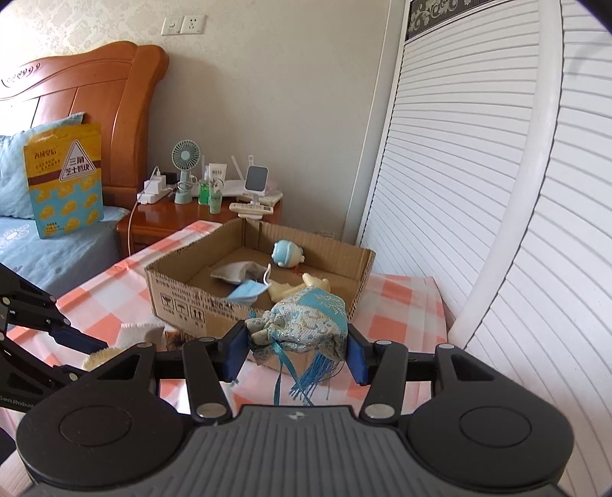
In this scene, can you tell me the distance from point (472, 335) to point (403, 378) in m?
0.382

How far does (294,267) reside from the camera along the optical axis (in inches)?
19.72

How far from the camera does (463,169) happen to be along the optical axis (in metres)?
0.476

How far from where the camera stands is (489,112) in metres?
0.377

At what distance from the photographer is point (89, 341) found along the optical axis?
7.34 inches

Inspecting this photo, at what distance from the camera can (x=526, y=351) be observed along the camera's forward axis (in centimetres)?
24.9

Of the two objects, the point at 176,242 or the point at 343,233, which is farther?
the point at 343,233

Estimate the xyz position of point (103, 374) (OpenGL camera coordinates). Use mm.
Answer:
(-54, -32, -63)

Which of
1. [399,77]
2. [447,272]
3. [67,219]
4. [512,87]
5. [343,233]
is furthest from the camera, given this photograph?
[343,233]

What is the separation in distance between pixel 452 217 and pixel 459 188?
0.206 feet

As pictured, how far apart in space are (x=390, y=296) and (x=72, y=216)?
85.8cm

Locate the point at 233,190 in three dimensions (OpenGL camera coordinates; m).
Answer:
(-0.219, 0.248, -0.949)

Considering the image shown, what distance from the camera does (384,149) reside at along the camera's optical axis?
0.939 meters

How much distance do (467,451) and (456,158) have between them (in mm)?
609

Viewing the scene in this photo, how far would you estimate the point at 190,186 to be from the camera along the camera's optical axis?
894 millimetres

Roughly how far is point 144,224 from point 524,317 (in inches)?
34.22

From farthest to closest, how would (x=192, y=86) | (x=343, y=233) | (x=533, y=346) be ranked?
(x=343, y=233)
(x=192, y=86)
(x=533, y=346)

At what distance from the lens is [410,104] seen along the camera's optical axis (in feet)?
2.386

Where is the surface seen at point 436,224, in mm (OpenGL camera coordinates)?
(309, 84, -575)

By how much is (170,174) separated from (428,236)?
0.869 meters

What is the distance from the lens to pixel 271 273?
1.573ft

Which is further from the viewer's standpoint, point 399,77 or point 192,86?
point 192,86
